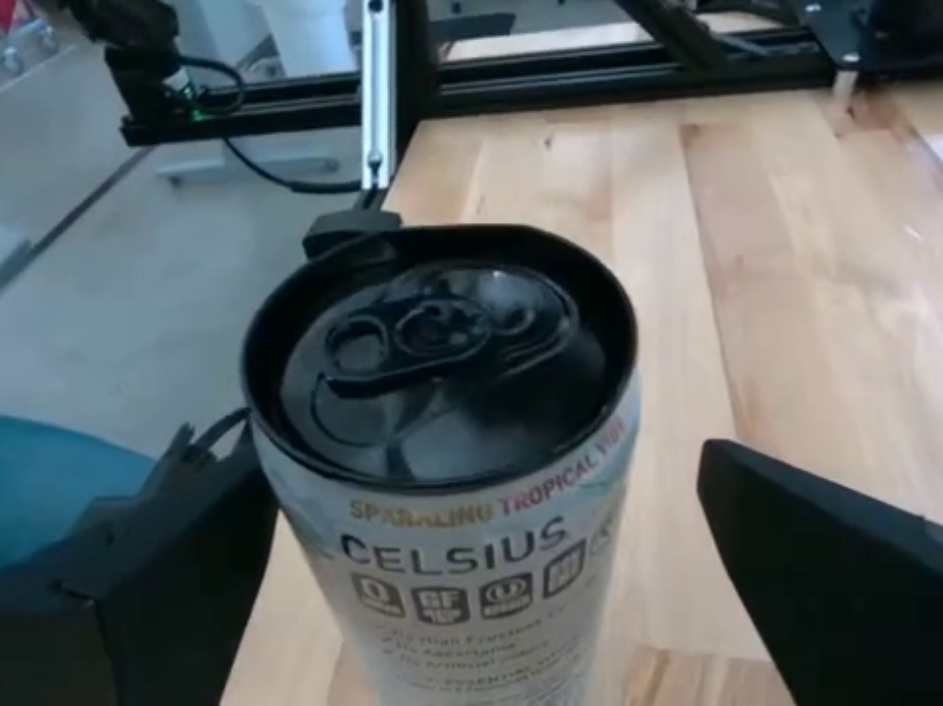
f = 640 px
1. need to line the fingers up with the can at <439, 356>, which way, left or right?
Left
